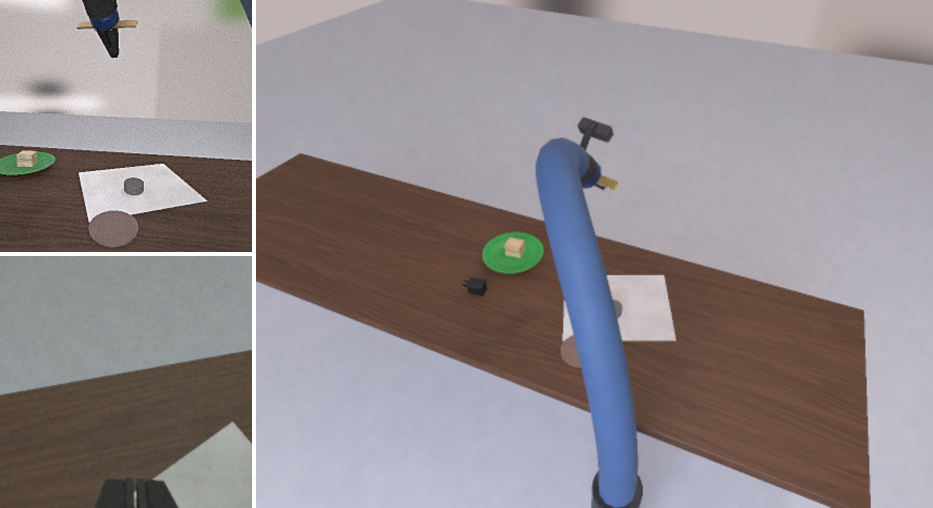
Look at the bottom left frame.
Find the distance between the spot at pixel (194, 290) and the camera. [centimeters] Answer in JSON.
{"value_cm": 137}
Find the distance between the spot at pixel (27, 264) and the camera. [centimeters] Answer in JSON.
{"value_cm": 140}
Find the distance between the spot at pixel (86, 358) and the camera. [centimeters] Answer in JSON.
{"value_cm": 126}
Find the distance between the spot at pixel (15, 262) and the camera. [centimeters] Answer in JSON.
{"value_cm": 140}
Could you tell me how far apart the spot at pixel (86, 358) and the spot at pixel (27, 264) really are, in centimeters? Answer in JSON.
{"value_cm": 42}
